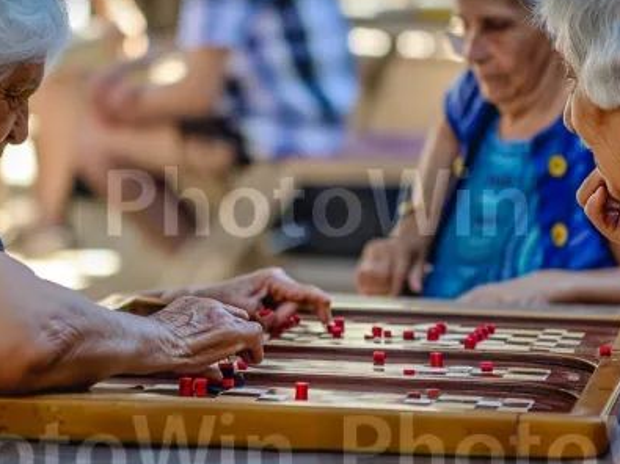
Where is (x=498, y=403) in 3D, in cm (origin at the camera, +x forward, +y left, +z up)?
(419, -28, -26)

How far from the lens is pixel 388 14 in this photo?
50.9 feet

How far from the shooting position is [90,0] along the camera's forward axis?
16.7 m

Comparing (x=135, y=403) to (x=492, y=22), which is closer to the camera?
(x=135, y=403)

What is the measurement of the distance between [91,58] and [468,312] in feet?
31.4

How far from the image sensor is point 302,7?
12602mm

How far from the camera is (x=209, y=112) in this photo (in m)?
12.6

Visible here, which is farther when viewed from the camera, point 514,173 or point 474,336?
point 514,173

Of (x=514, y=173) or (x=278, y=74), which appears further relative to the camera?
(x=278, y=74)

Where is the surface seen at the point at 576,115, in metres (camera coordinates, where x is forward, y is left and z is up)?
(4.64, -0.44, 0.19)

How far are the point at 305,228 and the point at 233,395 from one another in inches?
380

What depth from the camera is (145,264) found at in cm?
1448

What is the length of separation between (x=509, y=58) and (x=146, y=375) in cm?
282

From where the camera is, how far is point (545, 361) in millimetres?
4905

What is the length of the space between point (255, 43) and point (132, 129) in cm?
112

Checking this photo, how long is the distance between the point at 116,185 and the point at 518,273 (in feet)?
22.9

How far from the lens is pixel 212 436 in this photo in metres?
3.94

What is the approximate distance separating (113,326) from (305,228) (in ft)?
31.8

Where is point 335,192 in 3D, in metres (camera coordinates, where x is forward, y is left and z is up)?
(13.11, -0.12, 0.19)

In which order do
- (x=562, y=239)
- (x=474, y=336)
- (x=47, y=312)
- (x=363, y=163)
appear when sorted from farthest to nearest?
(x=363, y=163) > (x=562, y=239) > (x=474, y=336) > (x=47, y=312)

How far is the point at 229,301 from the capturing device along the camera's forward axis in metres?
5.59

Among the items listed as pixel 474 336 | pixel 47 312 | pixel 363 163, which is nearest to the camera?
pixel 47 312

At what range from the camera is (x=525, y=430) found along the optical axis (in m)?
3.77
